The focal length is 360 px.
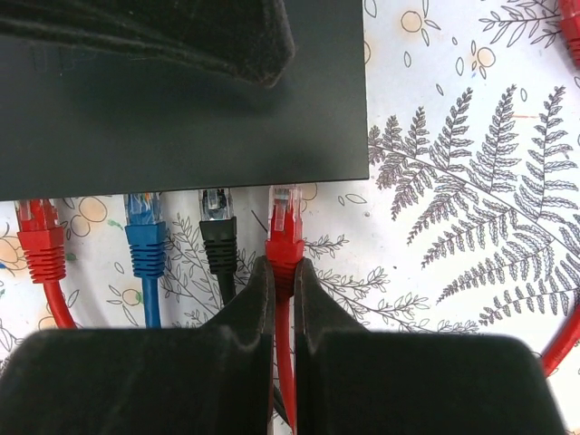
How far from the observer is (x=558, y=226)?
0.154 metres

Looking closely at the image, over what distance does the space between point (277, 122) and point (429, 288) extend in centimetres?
10.0

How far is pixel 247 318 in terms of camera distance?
0.085 m

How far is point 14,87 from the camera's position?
120 millimetres

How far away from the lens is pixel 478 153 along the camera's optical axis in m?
0.150

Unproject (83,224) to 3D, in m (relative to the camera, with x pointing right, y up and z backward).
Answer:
(-0.092, -0.001, -0.158)

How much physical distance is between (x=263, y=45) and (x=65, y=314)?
0.451ft

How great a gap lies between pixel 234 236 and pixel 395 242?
2.76 inches

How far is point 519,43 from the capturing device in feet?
0.469

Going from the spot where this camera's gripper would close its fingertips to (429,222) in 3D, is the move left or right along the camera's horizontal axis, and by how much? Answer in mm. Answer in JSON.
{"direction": "right", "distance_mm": 62}

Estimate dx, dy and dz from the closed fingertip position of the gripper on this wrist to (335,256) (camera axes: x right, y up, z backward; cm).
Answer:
(2.1, 0.4, -0.8)

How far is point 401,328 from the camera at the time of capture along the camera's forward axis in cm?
16.2

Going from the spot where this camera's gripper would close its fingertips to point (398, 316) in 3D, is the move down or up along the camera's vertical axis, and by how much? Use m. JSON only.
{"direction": "down", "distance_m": 0.024}

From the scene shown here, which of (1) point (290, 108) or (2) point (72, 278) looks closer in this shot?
(1) point (290, 108)

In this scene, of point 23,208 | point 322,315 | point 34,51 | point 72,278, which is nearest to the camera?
point 322,315

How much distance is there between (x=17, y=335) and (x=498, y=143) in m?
0.235

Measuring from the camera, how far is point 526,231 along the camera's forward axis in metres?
0.154

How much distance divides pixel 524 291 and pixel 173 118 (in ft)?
0.537

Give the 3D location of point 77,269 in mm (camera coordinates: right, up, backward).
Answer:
(-97, -22, -161)

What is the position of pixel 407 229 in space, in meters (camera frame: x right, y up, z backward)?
(0.051, -0.004, -0.155)

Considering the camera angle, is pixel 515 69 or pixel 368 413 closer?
pixel 368 413

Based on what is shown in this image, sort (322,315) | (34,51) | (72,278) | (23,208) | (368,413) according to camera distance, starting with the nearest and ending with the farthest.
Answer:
(368,413) < (322,315) < (34,51) < (23,208) < (72,278)

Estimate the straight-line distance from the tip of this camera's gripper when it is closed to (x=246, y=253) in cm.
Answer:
2.1

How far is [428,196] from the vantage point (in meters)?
0.153

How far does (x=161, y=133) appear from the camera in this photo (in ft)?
0.396

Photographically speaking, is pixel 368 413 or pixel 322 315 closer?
pixel 368 413
